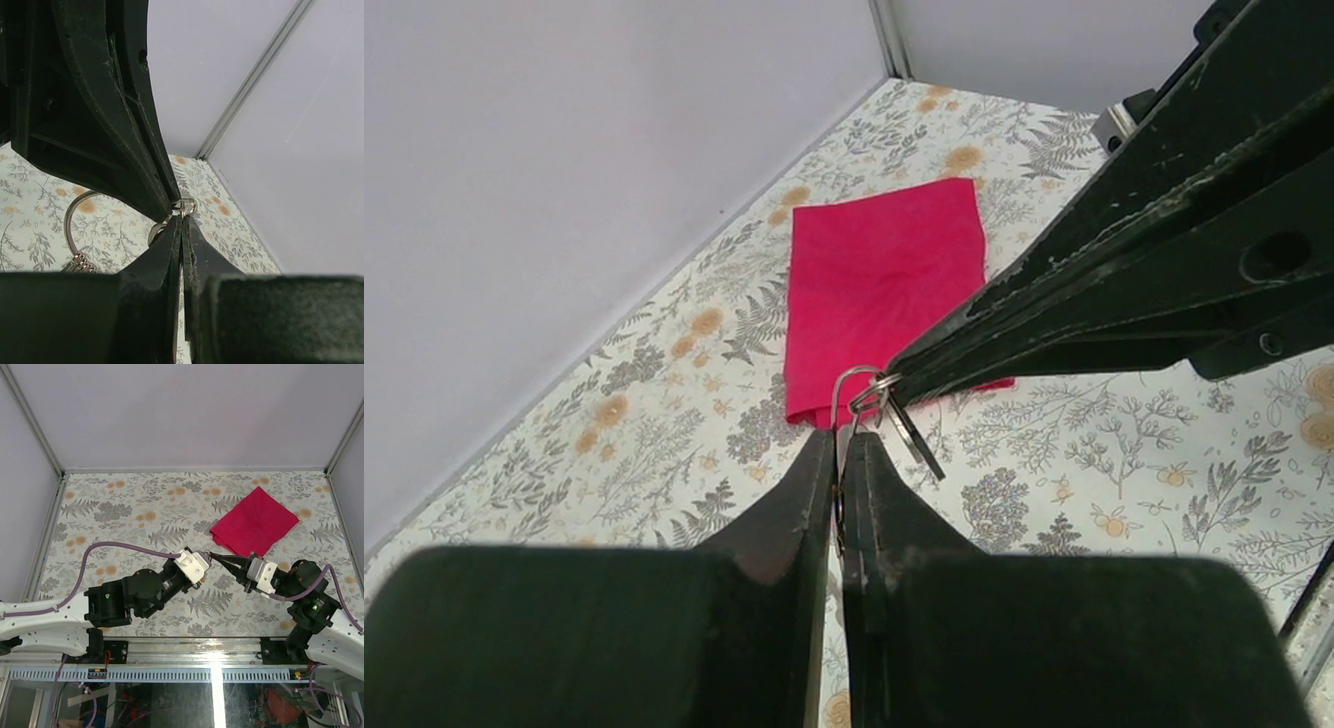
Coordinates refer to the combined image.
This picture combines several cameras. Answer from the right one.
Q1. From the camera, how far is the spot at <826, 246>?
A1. 66.5 cm

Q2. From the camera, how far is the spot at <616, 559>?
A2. 3.3 cm

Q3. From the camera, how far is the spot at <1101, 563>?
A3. 3.3 cm

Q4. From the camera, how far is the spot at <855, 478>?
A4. 10.9 cm

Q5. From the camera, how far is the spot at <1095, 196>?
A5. 11.2 cm

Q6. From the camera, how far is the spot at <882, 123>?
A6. 80.8 cm

